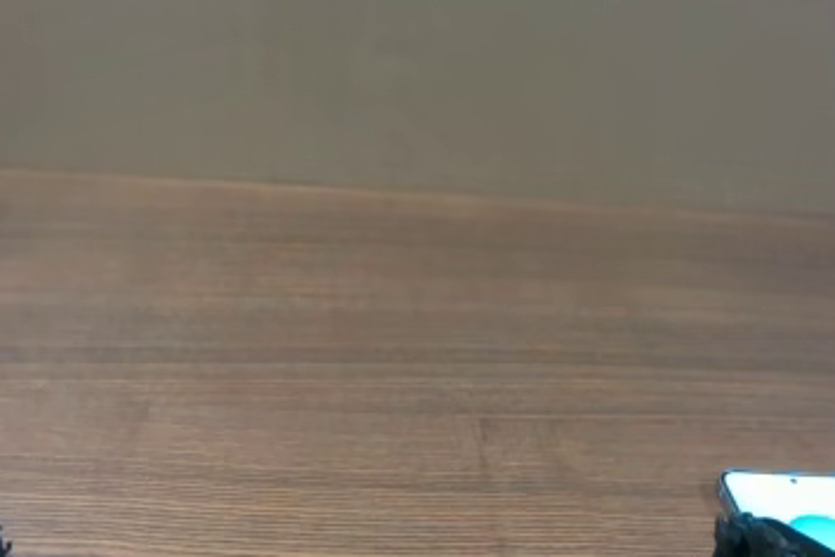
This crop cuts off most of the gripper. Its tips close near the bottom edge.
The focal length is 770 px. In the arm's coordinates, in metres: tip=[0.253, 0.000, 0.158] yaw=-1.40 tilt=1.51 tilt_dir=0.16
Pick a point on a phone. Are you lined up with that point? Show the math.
Phone: at (829, 506)
Going straight down, the gripper lands: below the picture
Offset right in the picture ≈ 0.217 m
Offset up in the picture ≈ 0.180 m
Picture right, in the arm's axes = (cos(yaw), sin(yaw)) = (cos(-1.40), sin(-1.40)) = (0.170, -0.985)
Picture up, in the arm's axes = (-sin(yaw), cos(yaw)) = (0.985, 0.170)
Move = offset right × picture right + offset up × picture up = 0.217 × (0.170, -0.985) + 0.180 × (0.985, 0.170) = (0.214, -0.183) m
Goal = tip + move = (0.253, 0.000) + (0.214, -0.183) = (0.467, -0.183) m
Distance to move = √(0.214² + (-0.183)²) = 0.282 m
Lined up (within 0.02 m)? 0.282 ≥ 0.02, so no
